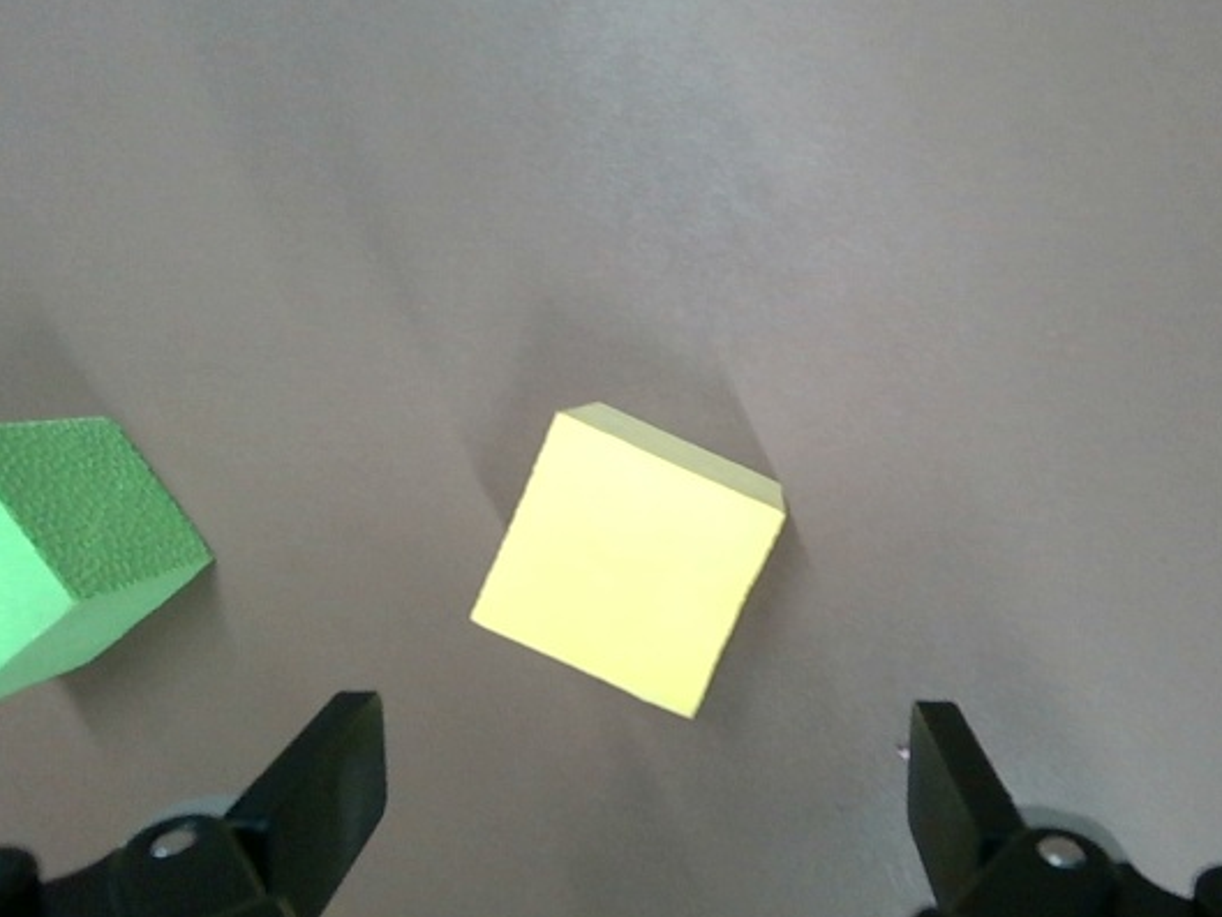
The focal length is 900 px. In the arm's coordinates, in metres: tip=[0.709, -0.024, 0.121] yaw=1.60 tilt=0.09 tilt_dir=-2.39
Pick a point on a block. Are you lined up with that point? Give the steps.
Block: pixel (638, 541)
Spot straight below the gripper: (680, 643)
Gap right in the picture ~ -0.010 m
Gap up in the picture ~ 0.026 m
Picture right, in the arm's axes = (cos(yaw), sin(yaw)) = (cos(1.60), sin(1.60)) = (-0.029, 1.000)
Picture up, in the arm's axes = (-sin(yaw), cos(yaw)) = (-1.000, -0.029)
Move = gap right * picture right + gap up * picture up = -0.010 * (-0.029, 1.000) + 0.026 * (-1.000, -0.029) = (-0.026, -0.011) m
Target = tip + move = (0.709, -0.024) + (-0.026, -0.011) = (0.683, -0.035) m
Distance to move = sqrt((-0.026)**2 + (-0.011)**2) = 0.028 m
Lined up (within 0.02 m)? 0.028 >= 0.02, so no
